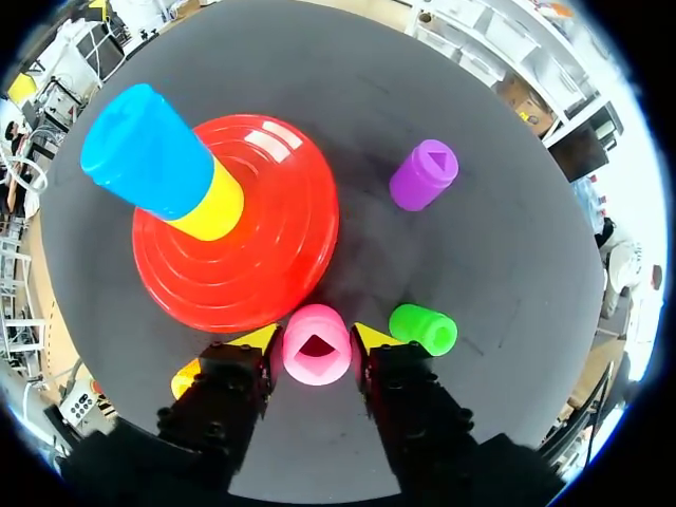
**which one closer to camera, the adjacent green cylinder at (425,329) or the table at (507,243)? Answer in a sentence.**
The closer one is the adjacent green cylinder.

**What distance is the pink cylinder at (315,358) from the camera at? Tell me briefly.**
About 0.089 m from the camera.

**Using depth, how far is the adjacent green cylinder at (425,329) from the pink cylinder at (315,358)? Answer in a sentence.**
They're about 0.059 m apart.

